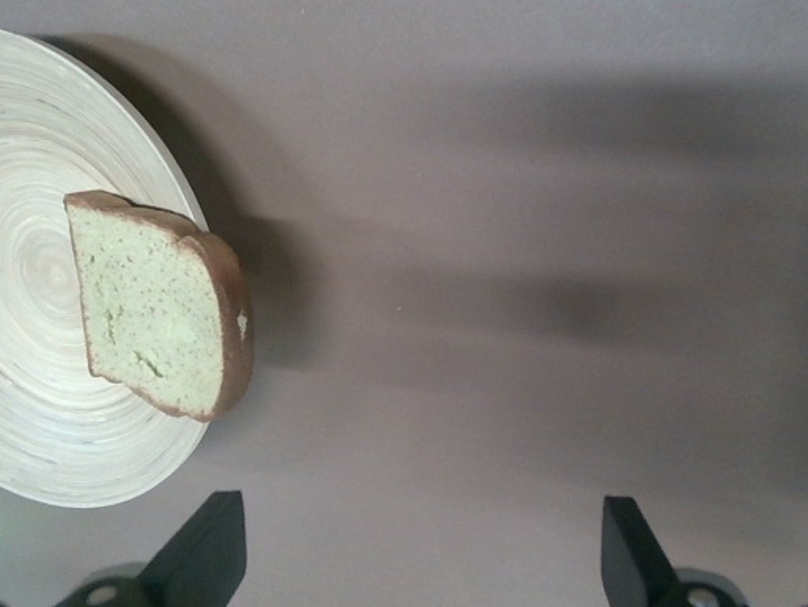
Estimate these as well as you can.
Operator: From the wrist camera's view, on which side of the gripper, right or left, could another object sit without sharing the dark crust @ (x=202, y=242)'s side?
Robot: right
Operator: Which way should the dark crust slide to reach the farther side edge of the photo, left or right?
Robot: right
